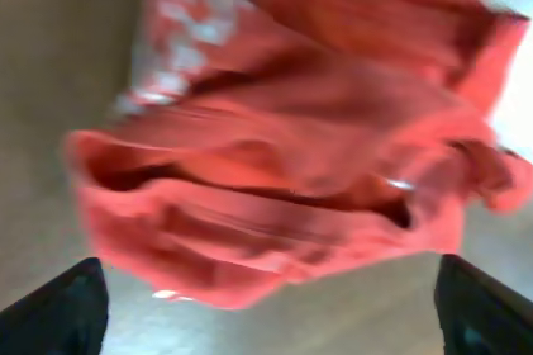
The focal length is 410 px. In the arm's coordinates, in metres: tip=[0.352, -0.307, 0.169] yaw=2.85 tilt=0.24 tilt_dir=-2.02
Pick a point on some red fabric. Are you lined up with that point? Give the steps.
Red fabric: at (241, 200)
Where the gripper would land: (264, 151)
Error right in the picture ≈ -0.012 m
Error up in the picture ≈ -0.029 m
Picture right, in the arm's axes = (cos(yaw), sin(yaw)) = (cos(2.85), sin(2.85)) = (-0.958, 0.287)
Picture up, in the arm's axes = (-sin(yaw), cos(yaw)) = (-0.287, -0.958)
Move = error right × picture right + error up × picture up = -0.012 × (-0.958, 0.287) + (-0.029) × (-0.287, -0.958) = (0.020, 0.024) m
New position = tip + move = (0.352, -0.307) + (0.020, 0.024) = (0.372, -0.283) m
Length of the move = √(0.020² + 0.024²) = 0.031 m
Lined up (within 0.02 m)? 0.031 ≥ 0.02, so no
